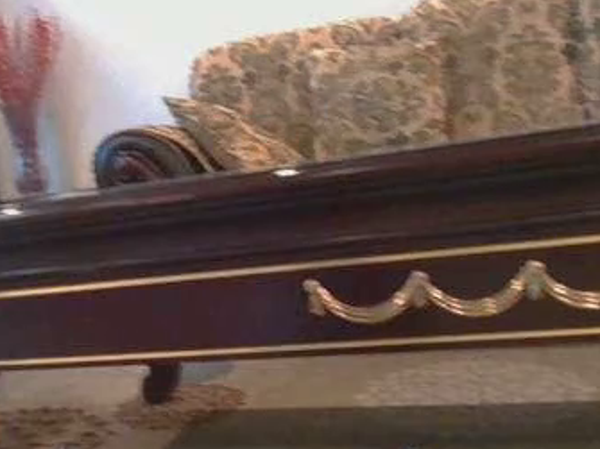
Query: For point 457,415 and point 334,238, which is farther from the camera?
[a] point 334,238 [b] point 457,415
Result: b
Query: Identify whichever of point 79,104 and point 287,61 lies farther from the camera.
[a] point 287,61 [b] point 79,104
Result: b
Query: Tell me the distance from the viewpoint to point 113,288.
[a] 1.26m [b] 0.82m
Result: b
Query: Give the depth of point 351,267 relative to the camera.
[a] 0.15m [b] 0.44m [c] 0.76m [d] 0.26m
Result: c
